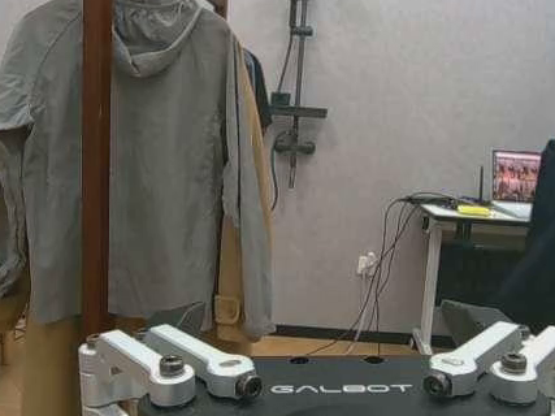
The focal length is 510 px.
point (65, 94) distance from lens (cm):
100.5
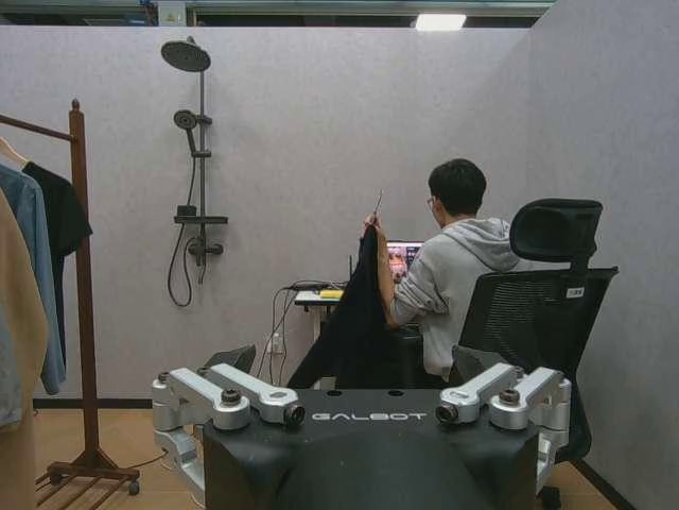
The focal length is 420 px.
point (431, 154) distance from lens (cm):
233.3
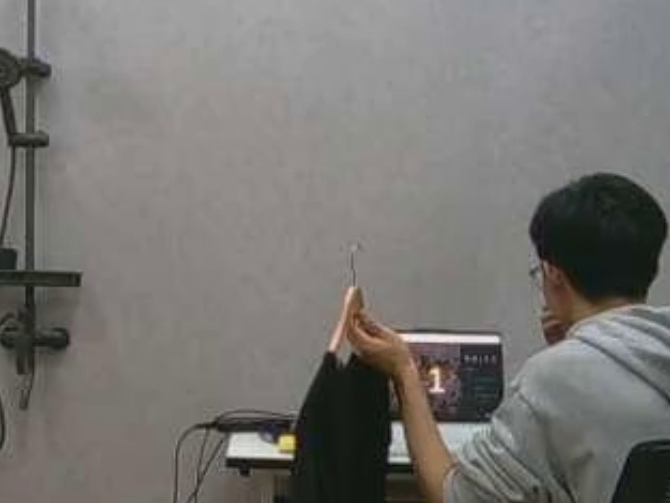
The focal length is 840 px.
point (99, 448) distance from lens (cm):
220.7
